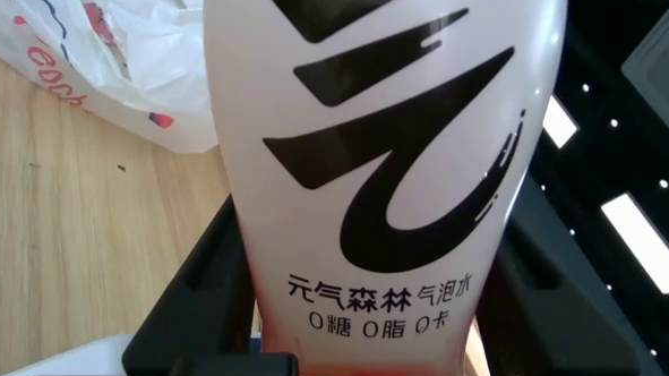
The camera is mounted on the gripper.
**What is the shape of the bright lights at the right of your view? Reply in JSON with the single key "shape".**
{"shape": "rectangular"}

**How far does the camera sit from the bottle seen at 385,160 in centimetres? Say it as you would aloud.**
six centimetres

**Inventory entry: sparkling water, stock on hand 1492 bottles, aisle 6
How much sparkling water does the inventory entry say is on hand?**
1492 bottles

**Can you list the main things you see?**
Drink bottle, plastic bag, wooden surface, gripper jaws, ceiling lights

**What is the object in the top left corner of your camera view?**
A plastic bag

